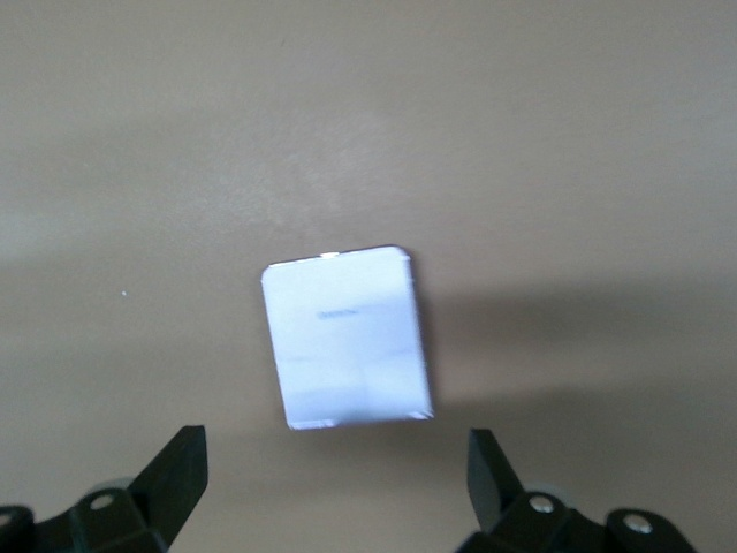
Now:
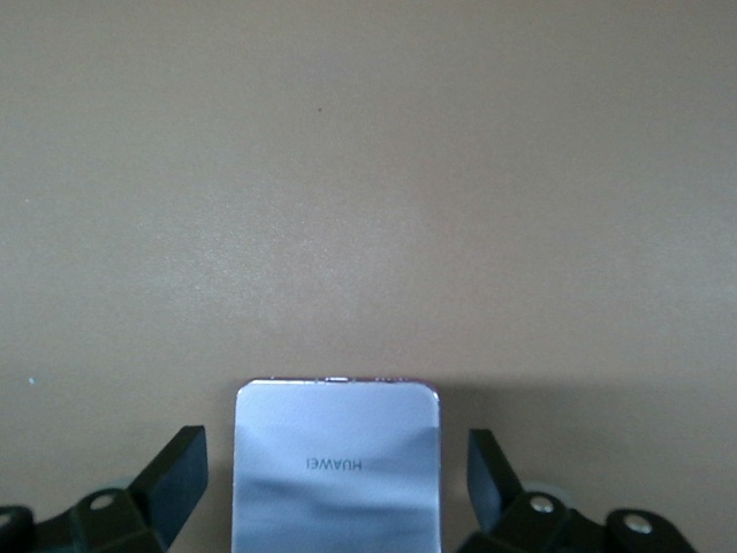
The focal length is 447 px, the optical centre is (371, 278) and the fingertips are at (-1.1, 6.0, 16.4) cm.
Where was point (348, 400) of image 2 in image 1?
[339, 267]
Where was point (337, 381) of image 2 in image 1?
[330, 255]
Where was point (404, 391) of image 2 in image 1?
[380, 254]
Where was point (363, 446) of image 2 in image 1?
[355, 298]
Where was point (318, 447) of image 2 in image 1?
[323, 304]
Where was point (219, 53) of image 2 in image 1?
[193, 11]
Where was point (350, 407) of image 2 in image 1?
[341, 272]
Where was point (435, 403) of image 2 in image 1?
[404, 260]
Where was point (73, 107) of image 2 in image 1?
[97, 84]
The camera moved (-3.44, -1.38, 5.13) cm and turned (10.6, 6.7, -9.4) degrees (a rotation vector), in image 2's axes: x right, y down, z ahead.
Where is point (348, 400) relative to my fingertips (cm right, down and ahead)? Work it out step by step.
Match in image 1: (339, 267)
Lens distortion: small
Corrected for the turn = (339, 267) rotated by (-10.6, -6.7, 9.4) degrees = (281, 341)
Shift in x = 281 - 348 = -67 px
Pixels from centre = 281 - 371 = -90 px
Depth = (focal length * move right - pixels from centre * move ahead) / shift = (447 * (-3.44) - (-90) * 5.13) / (-67) = (-1537.68 - (-461.7)) / (-67) = -1075.98 / (-67) = 16.1 cm
Right of the camera = (x - centre x) * depth / focal length = (348 - 371) * 16.1 / 447 = -0.8 cm
Down from the camera = (y - centre y) * depth / focal length = (400 - 278) * 16.1 / 447 = 4.4 cm
From the fingertips = (right, down, depth) - fingertips = (-0.8, 4.4, 16.1) - (-1.1, 6.0, 16.4) = (0.3, -1.6, -0.3) cm
Would closing now pinch that exact spot? maybe
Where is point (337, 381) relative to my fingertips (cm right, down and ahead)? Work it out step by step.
Match in image 1: (330, 255)
Lens distortion: small
Corrected for the turn = (330, 255) rotated by (-10.6, -6.7, 9.4) degrees = (274, 327)
Shift in x = 274 - 337 = -63 px
Pixels from centre = 274 - 371 = -97 px
Depth = (focal length * move right - pixels from centre * move ahead) / shift = (447 * (-3.44) - (-97) * 5.13) / (-63) = (-1537.68 - (-497.61)) / (-63) = -1040.07 / (-63) = 16.5 cm
Right of the camera = (x - centre x) * depth / focal length = (337 - 371) * 16.5 / 447 = -1.3 cm
Down from the camera = (y - centre y) * depth / focal length = (381 - 278) * 16.5 / 447 = 3.8 cm
From the fingertips = (right, down, depth) - fingertips = (-1.3, 3.8, 16.5) - (-1.1, 6.0, 16.4) = (-0.2, -2.2, 0.1) cm
Would closing now pinch that exact spot? no
